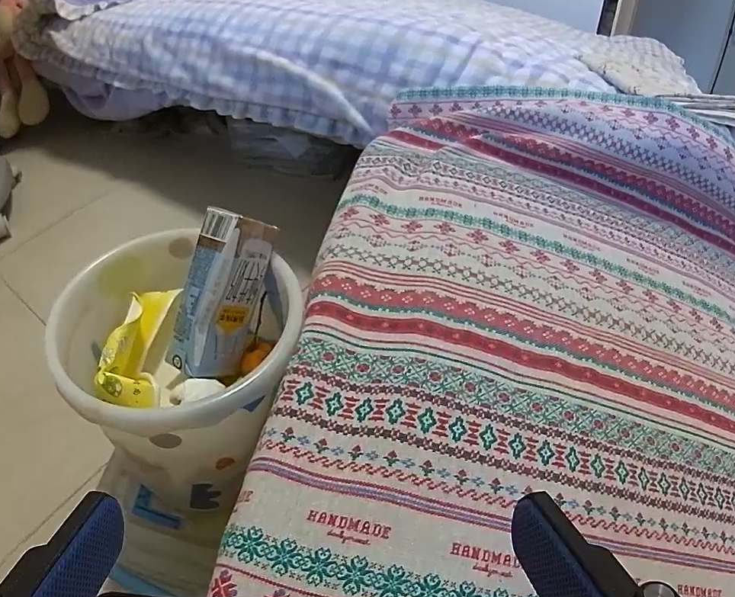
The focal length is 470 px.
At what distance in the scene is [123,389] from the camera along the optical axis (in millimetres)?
260

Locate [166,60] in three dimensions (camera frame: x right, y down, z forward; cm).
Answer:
(-36.6, -47.0, 75.6)

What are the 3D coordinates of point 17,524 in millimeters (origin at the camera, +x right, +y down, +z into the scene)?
(-412, 255, 388)

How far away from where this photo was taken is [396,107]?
1.887ft

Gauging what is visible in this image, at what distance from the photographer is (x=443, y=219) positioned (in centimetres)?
37.9

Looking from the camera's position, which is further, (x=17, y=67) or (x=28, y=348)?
(x=17, y=67)

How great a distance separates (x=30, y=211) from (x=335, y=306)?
952 mm

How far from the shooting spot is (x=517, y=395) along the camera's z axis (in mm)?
253

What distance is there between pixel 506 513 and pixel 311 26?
0.69 metres

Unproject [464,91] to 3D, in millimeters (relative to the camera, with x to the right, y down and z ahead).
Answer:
(125, -262, 541)

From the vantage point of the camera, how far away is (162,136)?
114.1 cm

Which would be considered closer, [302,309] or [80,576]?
[80,576]

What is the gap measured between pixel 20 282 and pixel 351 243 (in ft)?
2.30

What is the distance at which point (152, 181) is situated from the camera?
958mm

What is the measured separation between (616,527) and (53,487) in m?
0.57

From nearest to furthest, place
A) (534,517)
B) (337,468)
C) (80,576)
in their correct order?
(80,576) → (534,517) → (337,468)

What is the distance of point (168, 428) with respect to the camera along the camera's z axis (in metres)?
0.23

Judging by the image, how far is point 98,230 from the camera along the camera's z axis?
81.3cm

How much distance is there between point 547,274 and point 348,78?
0.42 m

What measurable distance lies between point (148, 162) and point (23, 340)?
0.59 metres

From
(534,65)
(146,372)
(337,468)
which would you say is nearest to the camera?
(337,468)

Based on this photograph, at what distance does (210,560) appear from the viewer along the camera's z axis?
31.9 cm

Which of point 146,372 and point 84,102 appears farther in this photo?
point 84,102
